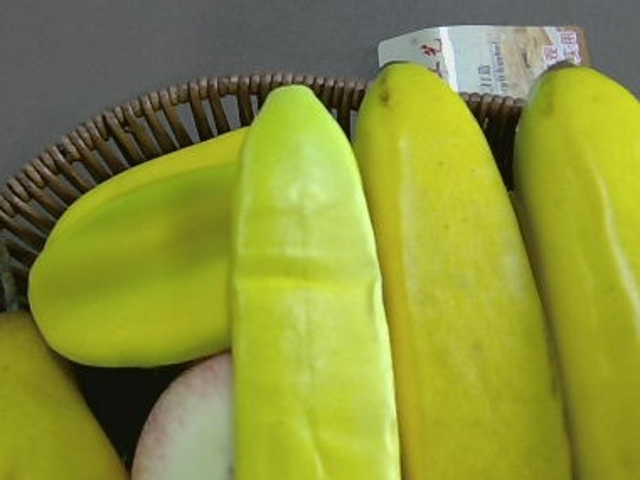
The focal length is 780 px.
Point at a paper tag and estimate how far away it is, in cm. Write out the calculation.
Pixel: (484, 59)
Edge pixels: (379, 61), (588, 61)
Size in pixels = 588 - 379 = 209 px
True size: about 7.2 cm
Distance = focal length * true size / size in pixels = 780 * 7.2 / 209 = 26.9 cm
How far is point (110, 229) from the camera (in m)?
0.214
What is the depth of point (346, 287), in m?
0.165
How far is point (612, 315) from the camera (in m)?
0.168
